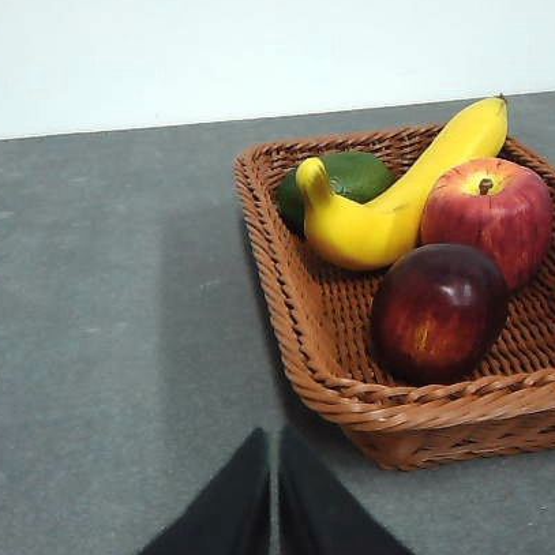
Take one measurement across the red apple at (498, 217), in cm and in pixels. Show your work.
Actual size ≈ 6.7 cm
Edge pixels: (434, 186), (549, 243)
Size in the image = √((549 − 434)² + (243 − 186)²) = 128 px
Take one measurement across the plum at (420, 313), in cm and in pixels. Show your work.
Actual size ≈ 6.0 cm
Edge pixels: (371, 313), (506, 313)
Size in the image = 506 − 371 = 135 px
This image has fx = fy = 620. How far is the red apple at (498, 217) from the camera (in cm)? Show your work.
Distance from the camera = focal length × actual size ÷ size in the image = 620 × 6.7 ÷ 128 = 32.5 cm
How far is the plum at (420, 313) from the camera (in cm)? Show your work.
Distance from the camera = focal length × actual size ÷ size in the image = 620 × 6.0 ÷ 135 = 27.6 cm
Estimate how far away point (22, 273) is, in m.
0.424
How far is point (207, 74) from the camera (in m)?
0.670
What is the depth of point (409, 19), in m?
0.675
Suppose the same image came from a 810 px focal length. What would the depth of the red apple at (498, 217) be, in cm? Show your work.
Distance from the camera = focal length × actual size ÷ size in the image = 810 × 6.7 ÷ 128 = 42.4 cm
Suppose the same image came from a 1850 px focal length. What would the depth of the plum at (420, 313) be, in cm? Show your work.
Distance from the camera = focal length × actual size ÷ size in the image = 1850 × 6.0 ÷ 135 = 82.2 cm
